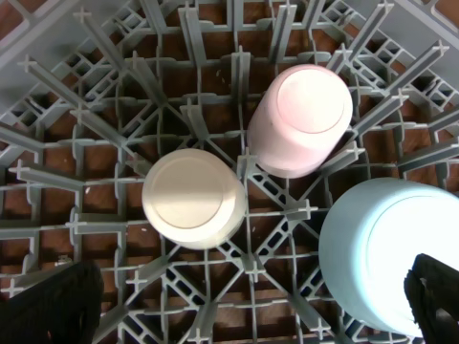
Suppose the white cup at column 193, row 197 stays put and the pale pink cup at column 300, row 120 is blown away from it. Would the pale pink cup at column 300, row 120 drift to the right in the photo?
1) yes 2) no
1) yes
If a robot asked for the item further right, in the camera's view, chose wrongly, which did it take, the white cup at column 193, row 197 or the pale pink cup at column 300, row 120?
1) the pale pink cup 2) the white cup
2) the white cup
